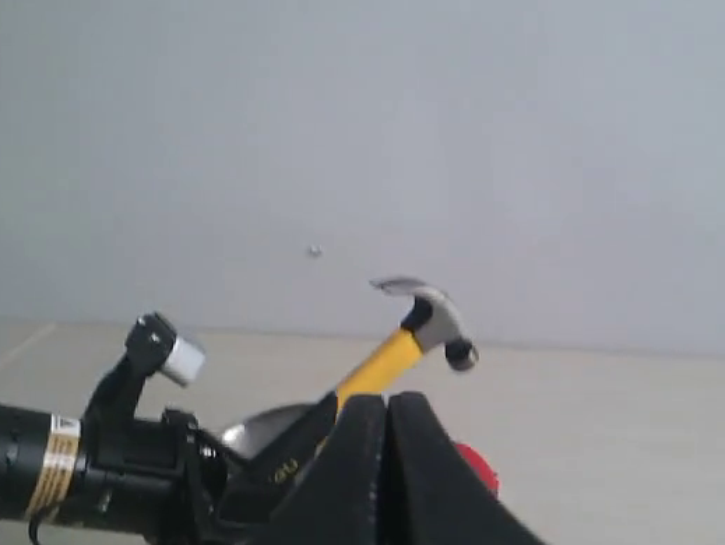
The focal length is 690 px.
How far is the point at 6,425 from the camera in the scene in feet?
1.222

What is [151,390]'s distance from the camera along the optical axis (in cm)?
90.1

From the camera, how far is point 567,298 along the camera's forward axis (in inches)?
29.86

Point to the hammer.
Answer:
(422,310)

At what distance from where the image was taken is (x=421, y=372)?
808mm

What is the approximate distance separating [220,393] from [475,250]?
0.362 m

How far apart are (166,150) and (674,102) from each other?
1.898 feet

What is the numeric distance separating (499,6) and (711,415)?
1.408 ft

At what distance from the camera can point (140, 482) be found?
39.3 cm

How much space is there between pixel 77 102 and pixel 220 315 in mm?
333

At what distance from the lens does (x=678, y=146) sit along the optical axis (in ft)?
2.071

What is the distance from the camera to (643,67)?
0.607 metres

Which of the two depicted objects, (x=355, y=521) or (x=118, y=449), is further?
(x=118, y=449)

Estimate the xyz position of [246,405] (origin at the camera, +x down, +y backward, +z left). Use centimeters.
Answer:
(15.8, -82.7, 13.7)

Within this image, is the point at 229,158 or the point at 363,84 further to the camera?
the point at 229,158

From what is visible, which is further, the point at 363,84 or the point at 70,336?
the point at 70,336

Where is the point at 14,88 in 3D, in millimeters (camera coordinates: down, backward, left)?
(-238, -902, 448)

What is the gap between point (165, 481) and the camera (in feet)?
1.301
